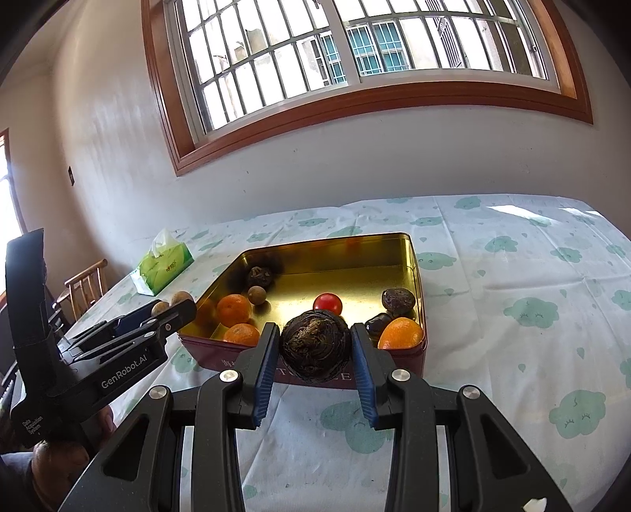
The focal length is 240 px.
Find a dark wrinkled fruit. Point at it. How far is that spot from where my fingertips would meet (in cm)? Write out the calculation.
Where the fingertips would meet: pixel (316, 335), depth ≈ 12.9 cm
Dark wrinkled fruit: pixel (314, 349), depth ≈ 10.3 cm
Forward = object depth - fingertip depth = 10.3 - 12.9 = -2.6 cm
Right of the fingertips ≈ -0.1 cm
Down from the fingertips ≈ -0.1 cm
Total distance = √(forward² + right² + down²) = √((-2.6)² + (-0.1)² + (-0.1)²) = 2.6 cm
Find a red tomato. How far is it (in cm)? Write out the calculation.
Position in the image: (327, 301)
Opposite edges: (315, 299), (342, 306)
Span in pixels = √((342 - 315)² + (306 - 299)²) = 28 px
Physical span ≈ 2.8 cm
Depth = focal length · physical span / span in pixels = 240 · 2.8 / 28 = 24.0 cm
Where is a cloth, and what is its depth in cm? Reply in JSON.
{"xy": [503, 305], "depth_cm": 19.4}
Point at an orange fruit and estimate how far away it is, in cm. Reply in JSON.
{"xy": [402, 333], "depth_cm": 17.1}
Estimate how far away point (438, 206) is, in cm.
43.3
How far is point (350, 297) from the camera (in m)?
0.277
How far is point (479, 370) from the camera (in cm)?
14.9
